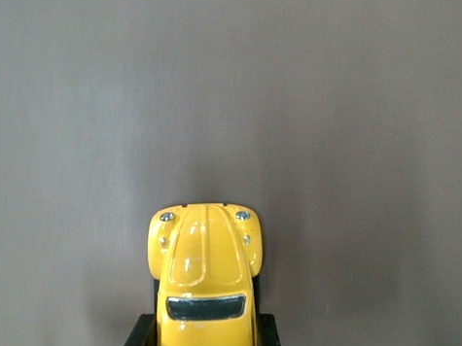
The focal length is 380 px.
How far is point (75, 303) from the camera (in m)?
0.167
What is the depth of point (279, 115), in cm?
17.2
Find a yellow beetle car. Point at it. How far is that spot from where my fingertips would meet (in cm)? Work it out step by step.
Where the fingertips would meet: at (205, 334), depth ≈ 16.4 cm
Yellow beetle car: at (205, 248), depth ≈ 14.1 cm
Forward = object depth - fingertip depth = 14.1 - 16.4 = -2.3 cm
Right of the fingertips ≈ 0.1 cm
Down from the fingertips ≈ -4.1 cm
Straight-line distance = sqrt(forward^2 + right^2 + down^2) = sqrt((-2.3)^2 + 0.1^2 + (-4.1)^2) = 4.7 cm
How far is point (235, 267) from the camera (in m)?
0.141
